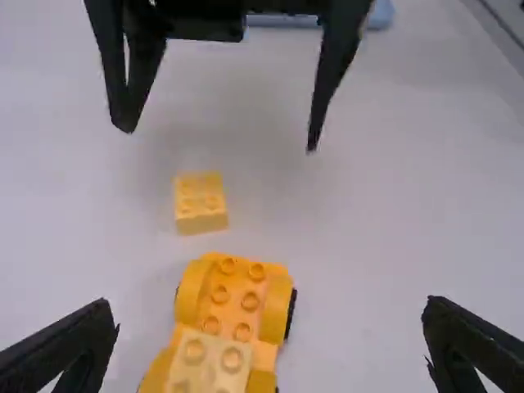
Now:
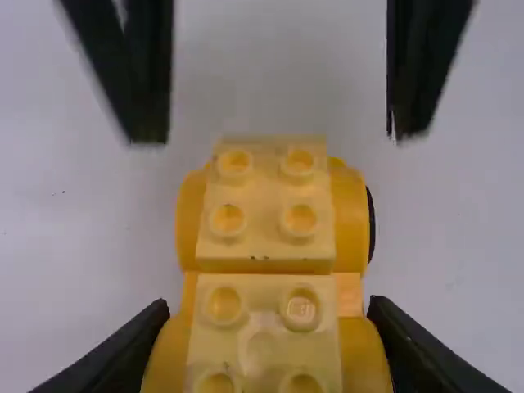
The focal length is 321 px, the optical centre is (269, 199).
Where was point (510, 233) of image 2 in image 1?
[410, 309]
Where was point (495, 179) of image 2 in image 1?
[406, 272]
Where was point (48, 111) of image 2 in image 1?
[115, 201]
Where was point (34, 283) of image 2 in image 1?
hidden
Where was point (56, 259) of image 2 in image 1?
[119, 305]
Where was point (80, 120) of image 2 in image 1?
[137, 209]
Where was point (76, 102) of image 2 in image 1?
[134, 196]
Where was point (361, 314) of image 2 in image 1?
on the gripper
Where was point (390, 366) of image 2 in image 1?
on the gripper
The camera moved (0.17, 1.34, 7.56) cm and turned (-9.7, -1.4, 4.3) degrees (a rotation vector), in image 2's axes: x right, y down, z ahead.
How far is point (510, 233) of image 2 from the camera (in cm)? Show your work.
Match in image 1: (410, 309)
Lens distortion: small
Without the rotation = (410, 309) rotated by (9.7, 1.4, -4.3) degrees = (419, 241)
Parallax in x = 419 - 510 = -91 px
Pixels from centre = 419 - 269 = 150 px
Depth = (focal length · move right - pixels from centre · move ahead) / parallax = (321 · 0.17 - 150 · 7.56) / (-91) = (54.57 - 1134) / (-91) = -1079.43 / (-91) = 11.9 cm
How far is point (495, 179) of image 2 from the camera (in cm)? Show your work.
Match in image 1: (406, 272)
Lens distortion: small
Without the rotation = (406, 272) rotated by (9.7, 1.4, -4.3) degrees = (415, 206)
Parallax in x = 415 - 495 = -80 px
Pixels from centre = 415 - 269 = 146 px
Depth = (focal length · move right - pixels from centre · move ahead) / parallax = (321 · 0.17 - 146 · 7.56) / (-80) = (54.57 - 1103.76) / (-80) = -1049.19 / (-80) = 13.1 cm
